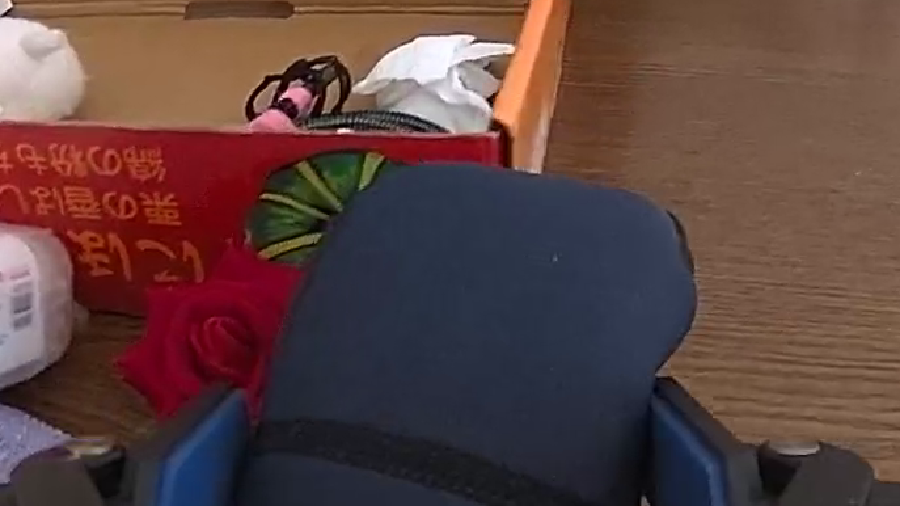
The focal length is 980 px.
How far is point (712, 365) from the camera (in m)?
0.262
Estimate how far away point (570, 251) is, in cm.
14.5
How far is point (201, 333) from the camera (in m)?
0.233
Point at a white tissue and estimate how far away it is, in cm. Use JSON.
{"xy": [436, 77], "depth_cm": 35.6}
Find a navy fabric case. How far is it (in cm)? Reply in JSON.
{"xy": [443, 480], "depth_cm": 12.0}
